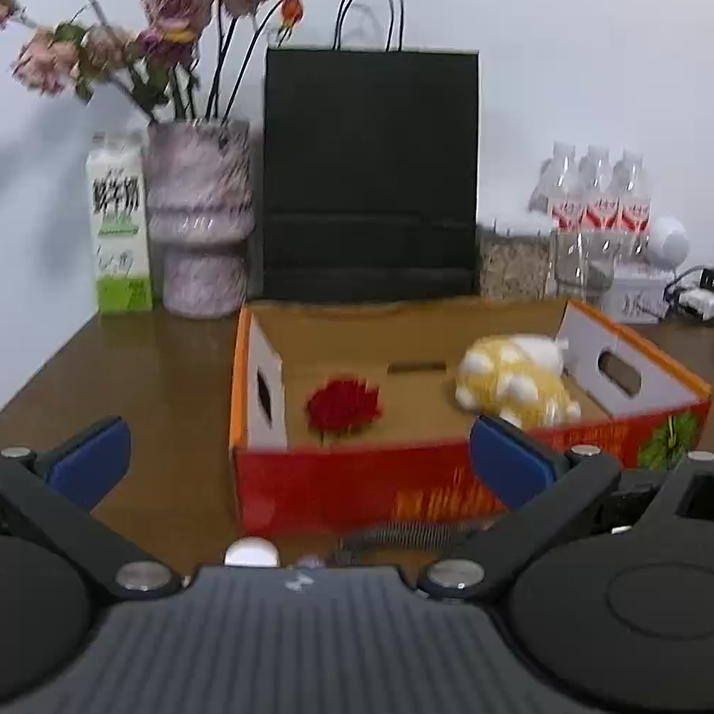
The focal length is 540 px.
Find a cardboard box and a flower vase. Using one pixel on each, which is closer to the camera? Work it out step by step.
Cardboard box: pixel (403, 469), depth ≈ 27.7 cm
Flower vase: pixel (199, 210), depth ≈ 61.8 cm
Compare the depths: 27.7 < 61.8
Closer to the camera: cardboard box
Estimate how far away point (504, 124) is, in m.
0.70
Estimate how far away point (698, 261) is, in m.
0.74
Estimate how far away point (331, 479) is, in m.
0.28
